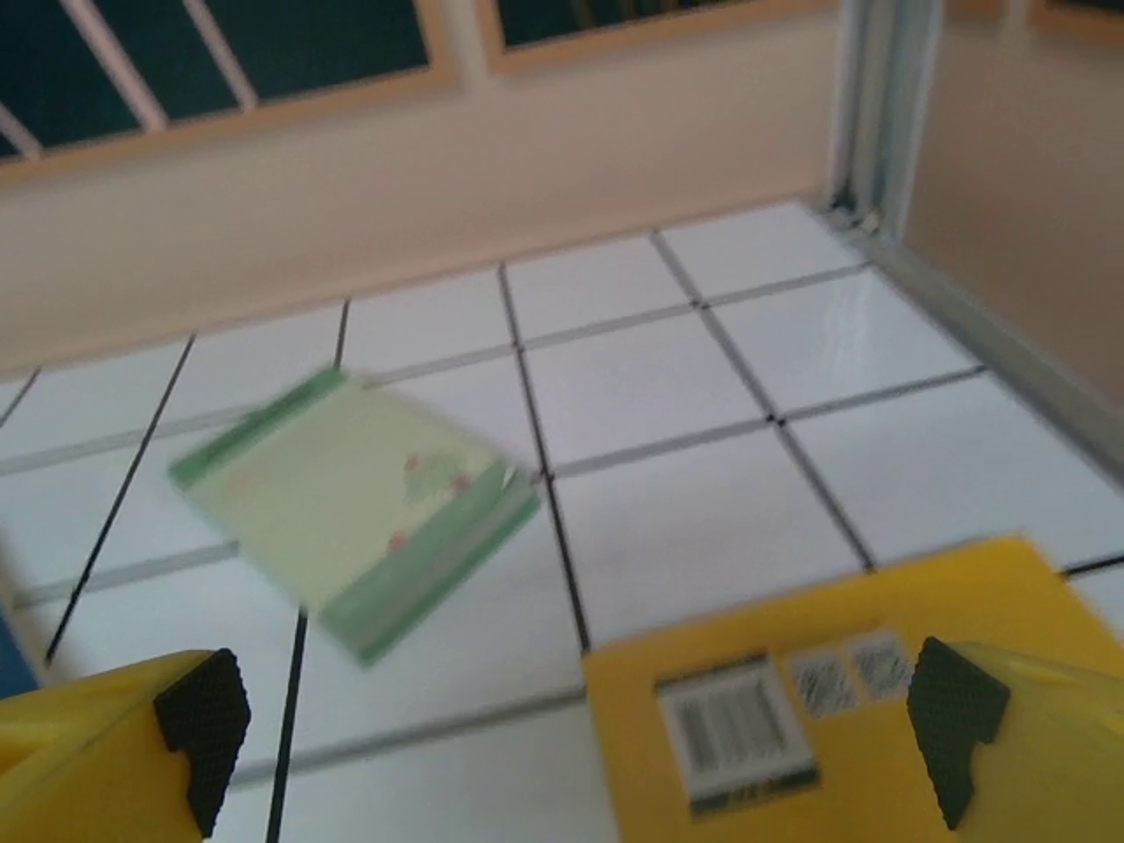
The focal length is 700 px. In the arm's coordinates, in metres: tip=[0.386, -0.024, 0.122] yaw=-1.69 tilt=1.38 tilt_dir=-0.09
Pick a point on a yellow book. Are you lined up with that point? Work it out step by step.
Yellow book: pixel (879, 622)
Where the gripper would land if lowered straight down: below the image
Gap right in the image ≈ 0.076 m
Gap up in the image ≈ 0.073 m
Image right, in the arm's axes = (cos(yaw), sin(yaw)) = (cos(-1.69), sin(-1.69)) = (-0.119, -0.993)
Image up, in the arm's axes = (-sin(yaw), cos(yaw)) = (0.993, -0.119)
Move = gap right × image right + gap up × image up = 0.076 × (-0.119, -0.993) + 0.073 × (0.993, -0.119) = (0.063, -0.084) m
New position = tip + move = (0.386, -0.024) + (0.063, -0.084) = (0.449, -0.108) m
Distance to move = √(0.063² + (-0.084)²) = 0.105 m
Lined up (within 0.02 m)? 0.105 ≥ 0.02, so no
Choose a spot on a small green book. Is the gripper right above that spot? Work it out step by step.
Small green book: pixel (360, 501)
Where the gripper would land if lowered straight down: below the image
Gap right in the image ≈ -0.100 m
Gap up in the image ≈ 0.151 m
Image right, in the arm's axes = (cos(yaw), sin(yaw)) = (cos(-1.69), sin(-1.69)) = (-0.119, -0.993)
Image up, in the arm's axes = (-sin(yaw), cos(yaw)) = (0.993, -0.119)
Move = gap right × image right + gap up × image up = -0.100 × (-0.119, -0.993) + 0.151 × (0.993, -0.119) = (0.162, 0.081) m
New position = tip + move = (0.386, -0.024) + (0.162, 0.081) = (0.548, 0.057) m
Distance to move = √(0.162² + 0.081²) = 0.181 m
Lined up (within 0.02 m)? 0.181 ≥ 0.02, so no
